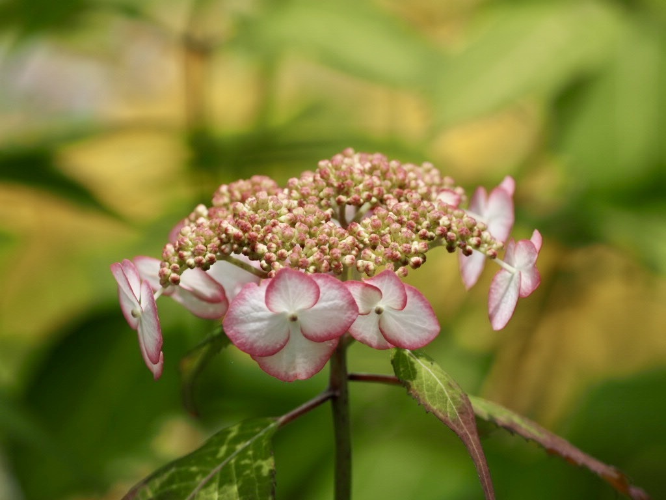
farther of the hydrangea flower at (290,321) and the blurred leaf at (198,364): the blurred leaf
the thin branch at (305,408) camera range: 28.7 cm
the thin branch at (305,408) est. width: 0.2 cm
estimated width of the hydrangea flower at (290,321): 2.8 cm
